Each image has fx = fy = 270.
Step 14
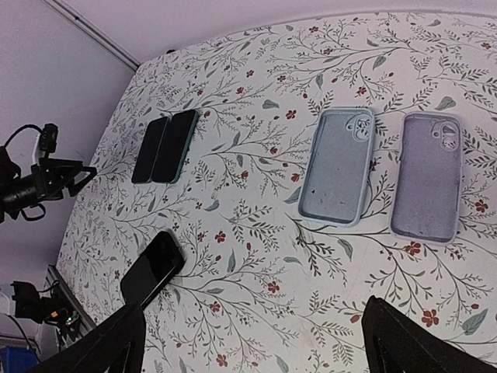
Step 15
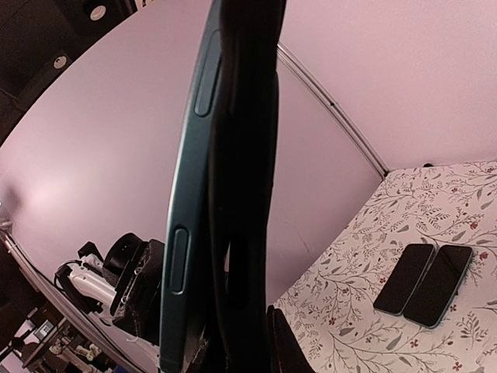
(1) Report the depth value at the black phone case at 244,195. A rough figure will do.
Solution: 5 centimeters.
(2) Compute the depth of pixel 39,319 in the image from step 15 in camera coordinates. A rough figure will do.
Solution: 222 centimeters from the camera.
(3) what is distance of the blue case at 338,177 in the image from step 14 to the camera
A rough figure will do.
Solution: About 30 centimeters from the camera.
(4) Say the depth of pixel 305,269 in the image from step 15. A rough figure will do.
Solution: Pixel 305,269 in the image from step 15 sits about 77 centimeters away.
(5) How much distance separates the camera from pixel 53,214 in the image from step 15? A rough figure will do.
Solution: Close to 63 centimeters.
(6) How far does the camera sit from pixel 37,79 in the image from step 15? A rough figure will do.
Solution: About 186 centimeters from the camera.
